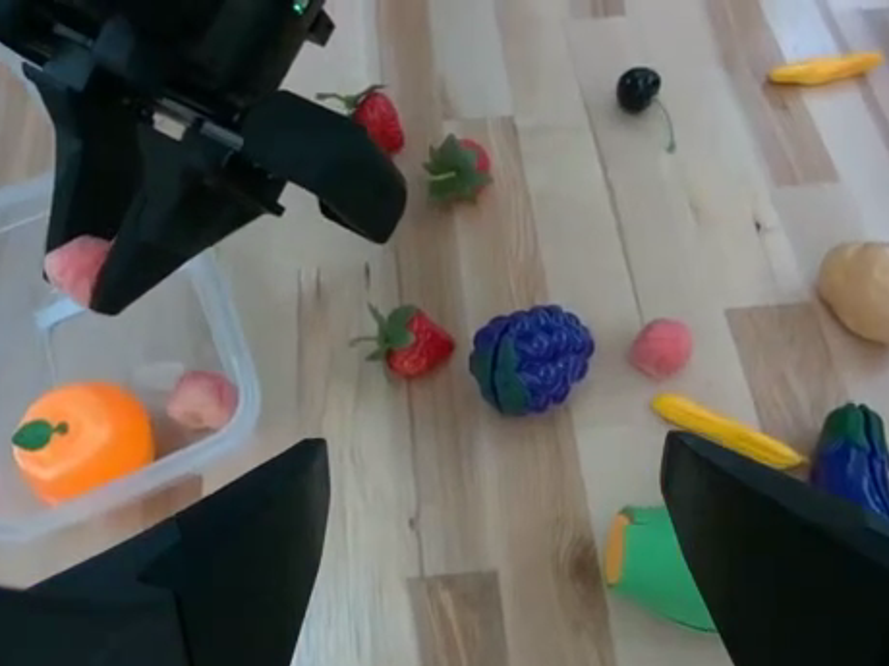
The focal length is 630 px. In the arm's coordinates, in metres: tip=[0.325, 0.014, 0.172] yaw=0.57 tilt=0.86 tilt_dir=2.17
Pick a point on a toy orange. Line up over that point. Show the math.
Toy orange: pixel (84, 441)
Spot straight below the gripper: (475, 604)
Error right in the picture ≈ -0.154 m
Error up in the picture ≈ 0.055 m
Picture right, in the arm's axes = (cos(yaw), sin(yaw)) = (cos(0.57), sin(0.57)) = (0.842, 0.540)
Picture up, in the arm's axes = (-sin(yaw), cos(yaw)) = (-0.540, 0.842)
Move = error right · picture right + error up · picture up = -0.154 · (0.842, 0.540) + 0.055 · (-0.540, 0.842) = (-0.159, -0.037) m
New position = tip + move = (0.325, 0.014) + (-0.159, -0.037) = (0.166, -0.023) m
Length of the move = √((-0.159)² + (-0.037)²) = 0.163 m
Already lined up (within 0.02 m)? 0.163 ≥ 0.02, so no
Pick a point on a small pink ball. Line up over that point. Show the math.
Small pink ball: pixel (658, 356)
Spot straight below the gripper: (475, 604)
Error right in the picture ≈ 0.090 m
Error up in the picture ≈ 0.106 m
Picture right, in the arm's axes = (cos(yaw), sin(yaw)) = (cos(0.57), sin(0.57)) = (0.842, 0.540)
Picture up, in the arm's axes = (-sin(yaw), cos(yaw)) = (-0.540, 0.842)
Move = error right · picture right + error up · picture up = 0.090 · (0.842, 0.540) + 0.106 · (-0.540, 0.842) = (0.019, 0.138) m
New position = tip + move = (0.325, 0.014) + (0.019, 0.138) = (0.344, 0.152) m
Length of the move = √(0.019² + 0.138²) = 0.139 m
Already lined up (within 0.02 m)? 0.139 ≥ 0.02, so no
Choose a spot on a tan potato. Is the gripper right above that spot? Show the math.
Tan potato: pixel (886, 290)
Spot straight below the gripper: (475, 604)
Error right in the picture ≈ 0.193 m
Error up in the picture ≈ 0.128 m
Picture right, in the arm's axes = (cos(yaw), sin(yaw)) = (cos(0.57), sin(0.57)) = (0.842, 0.540)
Picture up, in the arm's axes = (-sin(yaw), cos(yaw)) = (-0.540, 0.842)
Move = error right · picture right + error up · picture up = 0.193 · (0.842, 0.540) + 0.128 · (-0.540, 0.842) = (0.093, 0.212) m
New position = tip + move = (0.325, 0.014) + (0.093, 0.212) = (0.418, 0.226) m
Length of the move = √(0.093² + 0.212²) = 0.232 m
Lined up (within 0.02 m)? 0.232 ≥ 0.02, so no
